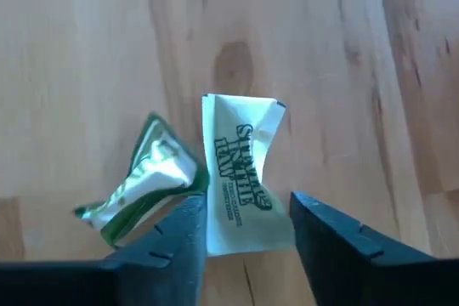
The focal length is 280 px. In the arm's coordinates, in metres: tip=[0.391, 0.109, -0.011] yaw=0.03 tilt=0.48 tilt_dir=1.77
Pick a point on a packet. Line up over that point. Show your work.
Packet: pixel (249, 222)
Spot straight below the gripper: (251, 200)
Offset right in the picture ≈ -0.001 m
Offset up in the picture ≈ -0.007 m
Picture right, in the arm's axes = (cos(yaw), sin(yaw)) = (cos(0.03), sin(0.03)) = (1.000, 0.030)
Picture up, in the arm's axes = (-sin(yaw), cos(yaw)) = (-0.030, 1.000)
Move = offset right × picture right + offset up × picture up = -0.001 × (1.000, 0.030) + (-0.007) × (-0.030, 1.000) = (-0.001, -0.007) m
New position = tip + move = (0.391, 0.109) + (-0.001, -0.007) = (0.390, 0.102) m
Length of the move = √((-0.001)² + (-0.007)²) = 0.007 m
Lined up already (within 0.02 m)? 0.007 < 0.02, so yes
